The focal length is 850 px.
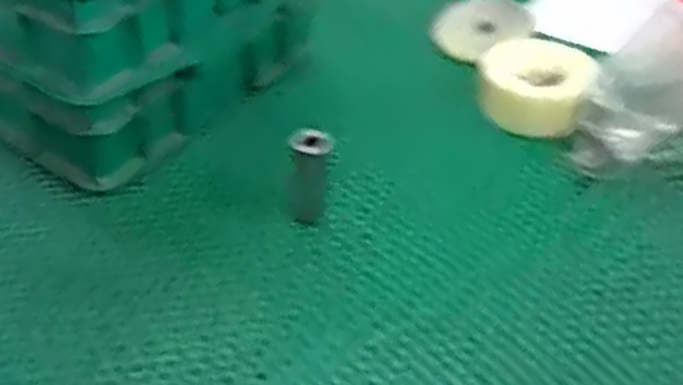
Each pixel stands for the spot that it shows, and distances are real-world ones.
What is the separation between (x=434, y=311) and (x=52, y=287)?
0.932ft

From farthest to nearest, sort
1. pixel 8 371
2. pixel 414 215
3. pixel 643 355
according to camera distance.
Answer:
pixel 414 215, pixel 643 355, pixel 8 371

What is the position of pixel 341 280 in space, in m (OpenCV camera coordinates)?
(-0.002, 0.066, 0.651)

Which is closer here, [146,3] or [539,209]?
[146,3]

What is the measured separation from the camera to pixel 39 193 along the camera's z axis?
2.297ft

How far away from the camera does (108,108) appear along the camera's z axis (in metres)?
0.660

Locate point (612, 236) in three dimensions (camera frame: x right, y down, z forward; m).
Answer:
(0.203, 0.033, 0.699)

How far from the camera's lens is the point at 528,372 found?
0.603 metres

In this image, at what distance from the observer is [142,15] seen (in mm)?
636

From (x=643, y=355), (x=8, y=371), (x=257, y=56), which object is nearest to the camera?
(x=8, y=371)

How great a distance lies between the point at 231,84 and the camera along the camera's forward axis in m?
0.800

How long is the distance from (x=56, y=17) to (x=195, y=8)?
140 millimetres

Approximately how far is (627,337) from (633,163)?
0.172m

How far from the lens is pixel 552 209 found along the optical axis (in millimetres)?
718

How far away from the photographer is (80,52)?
62.9cm

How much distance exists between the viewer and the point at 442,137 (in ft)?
2.587

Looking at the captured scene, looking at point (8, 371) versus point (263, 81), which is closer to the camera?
point (8, 371)

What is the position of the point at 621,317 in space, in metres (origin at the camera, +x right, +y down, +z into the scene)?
(0.193, 0.088, 0.646)

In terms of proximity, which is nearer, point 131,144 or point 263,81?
point 131,144

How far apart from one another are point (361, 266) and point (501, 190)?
15.1 centimetres

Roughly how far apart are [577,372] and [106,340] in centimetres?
32.1

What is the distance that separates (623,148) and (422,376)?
29.1 centimetres

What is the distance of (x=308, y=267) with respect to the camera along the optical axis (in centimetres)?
66.0
